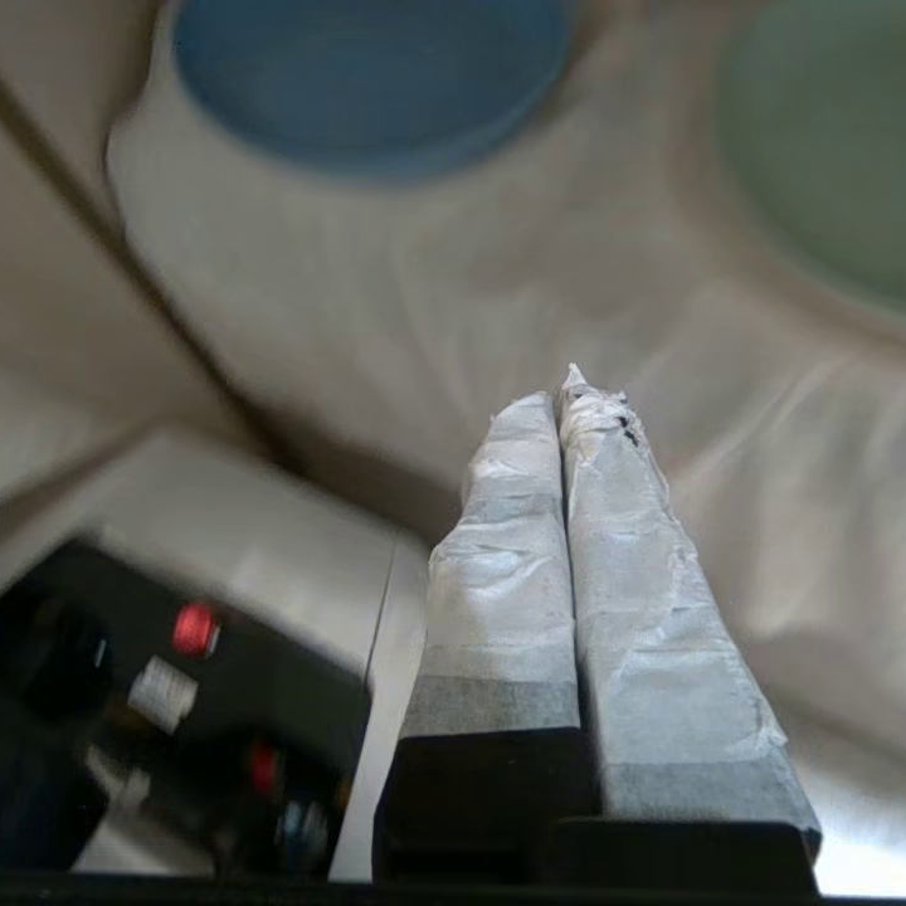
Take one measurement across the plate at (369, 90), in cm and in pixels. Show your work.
Real span ~ 17.9 cm
Edges: (184, 90), (551, 90)
Span in pixels = 551 - 184 = 367 px
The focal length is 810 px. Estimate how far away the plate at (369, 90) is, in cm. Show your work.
Distance from the camera = focal length * real span / span in pixels = 810 * 17.9 / 367 = 39.5 cm
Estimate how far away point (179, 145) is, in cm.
40.1
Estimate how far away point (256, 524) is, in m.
0.583
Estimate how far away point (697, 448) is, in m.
0.353
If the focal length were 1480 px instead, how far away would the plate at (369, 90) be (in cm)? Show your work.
Distance from the camera = focal length * real span / span in pixels = 1480 * 17.9 / 367 = 72.2 cm
